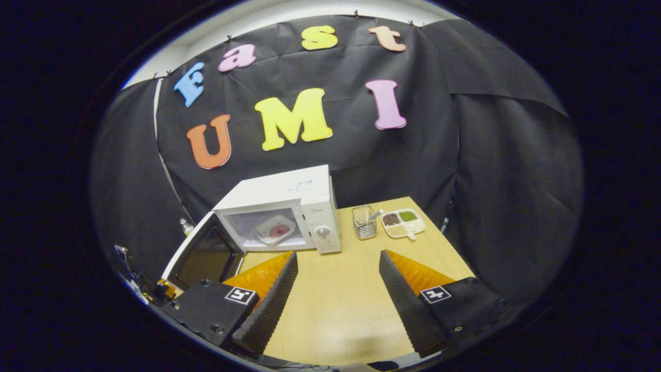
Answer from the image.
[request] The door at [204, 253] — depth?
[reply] 35.5 centimeters
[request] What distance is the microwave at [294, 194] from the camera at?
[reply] 48.2 centimeters
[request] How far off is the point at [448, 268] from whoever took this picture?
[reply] 36.2 centimeters
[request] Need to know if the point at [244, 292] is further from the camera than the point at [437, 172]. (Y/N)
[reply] N
